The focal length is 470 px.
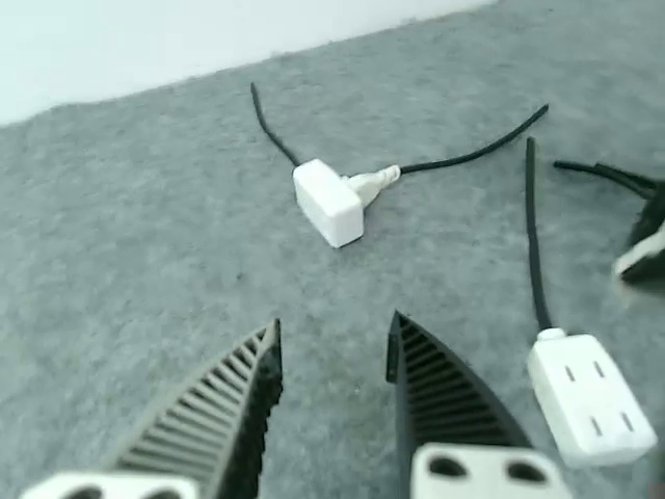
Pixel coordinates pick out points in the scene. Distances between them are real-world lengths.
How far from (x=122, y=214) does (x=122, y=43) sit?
0.151m

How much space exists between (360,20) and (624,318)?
31.3 cm

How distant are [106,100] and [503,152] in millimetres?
314

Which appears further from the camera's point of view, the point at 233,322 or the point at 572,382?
the point at 233,322

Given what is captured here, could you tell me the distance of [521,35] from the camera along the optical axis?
38.4 centimetres

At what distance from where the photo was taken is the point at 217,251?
27.5 cm

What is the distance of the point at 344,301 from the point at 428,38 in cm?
26.7

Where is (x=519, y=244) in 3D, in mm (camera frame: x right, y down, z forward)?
(102, -3, 254)

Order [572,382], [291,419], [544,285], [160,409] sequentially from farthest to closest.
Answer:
[544,285], [291,419], [572,382], [160,409]

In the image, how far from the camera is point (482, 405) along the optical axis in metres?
0.089

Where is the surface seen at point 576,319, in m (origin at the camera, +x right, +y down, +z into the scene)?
(0.116, 0.033, 0.223)

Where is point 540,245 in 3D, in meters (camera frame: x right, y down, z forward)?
(0.113, -0.002, 0.252)

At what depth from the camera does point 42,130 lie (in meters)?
0.371

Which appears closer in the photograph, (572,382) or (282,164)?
(572,382)

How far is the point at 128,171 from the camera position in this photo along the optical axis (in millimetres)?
330

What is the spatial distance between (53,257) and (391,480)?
23.3 centimetres

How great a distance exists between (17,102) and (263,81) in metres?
0.194

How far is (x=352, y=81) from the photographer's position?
369mm

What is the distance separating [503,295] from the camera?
236mm

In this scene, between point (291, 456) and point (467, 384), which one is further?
point (291, 456)

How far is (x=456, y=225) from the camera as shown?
0.877 feet

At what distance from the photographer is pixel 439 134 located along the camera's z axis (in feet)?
1.047

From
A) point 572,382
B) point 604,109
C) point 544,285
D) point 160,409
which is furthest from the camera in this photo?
point 604,109
